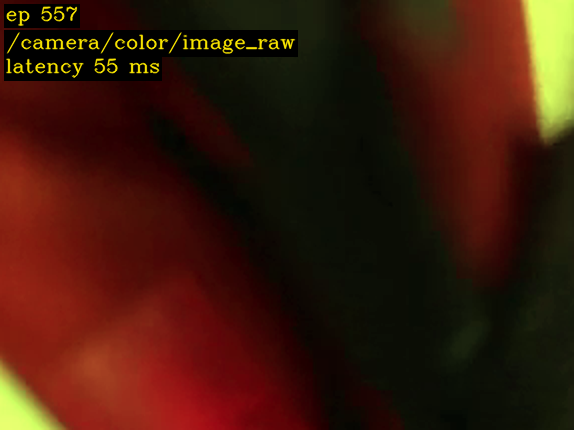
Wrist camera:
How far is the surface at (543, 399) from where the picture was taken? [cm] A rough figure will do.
8

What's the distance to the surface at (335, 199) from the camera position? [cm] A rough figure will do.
9

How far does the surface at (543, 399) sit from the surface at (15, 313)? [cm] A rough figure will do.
8

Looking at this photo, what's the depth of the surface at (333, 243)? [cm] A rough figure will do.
9

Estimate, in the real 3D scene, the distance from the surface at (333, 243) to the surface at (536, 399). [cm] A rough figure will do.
2

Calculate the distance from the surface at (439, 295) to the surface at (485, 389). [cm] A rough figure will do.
1

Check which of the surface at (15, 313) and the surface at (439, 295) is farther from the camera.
surface at (15, 313)

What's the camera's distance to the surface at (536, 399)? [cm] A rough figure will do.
8

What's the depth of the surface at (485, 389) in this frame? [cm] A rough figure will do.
8

